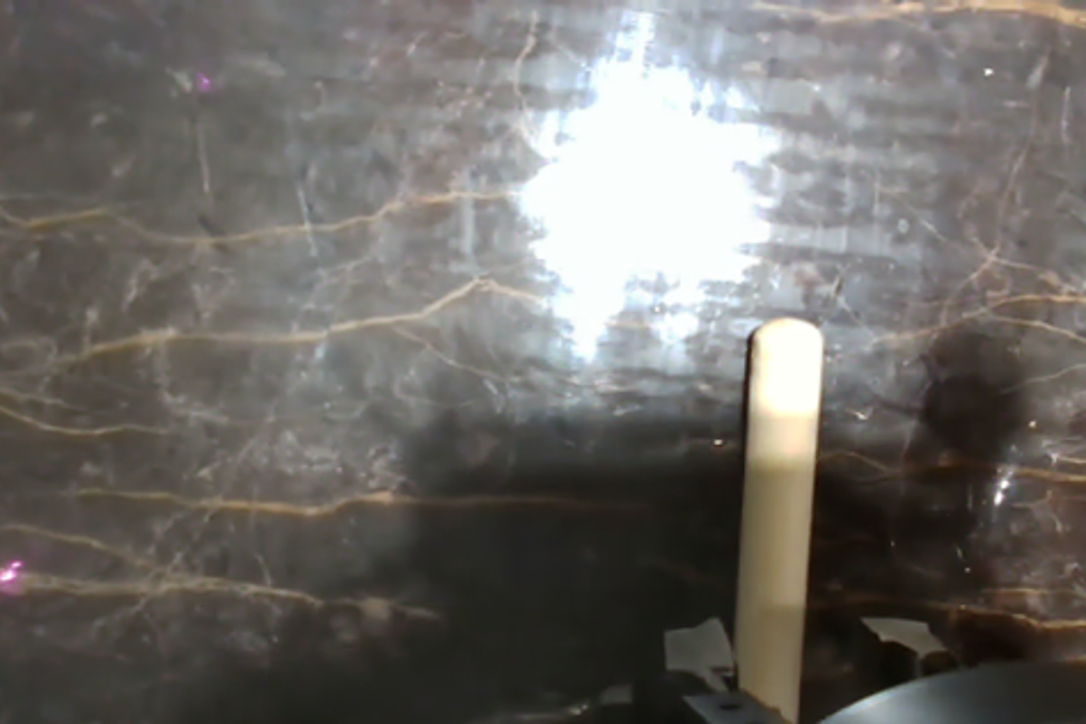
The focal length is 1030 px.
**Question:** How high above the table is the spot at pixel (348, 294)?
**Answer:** 0.000 metres

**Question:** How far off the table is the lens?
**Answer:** 0.231 metres

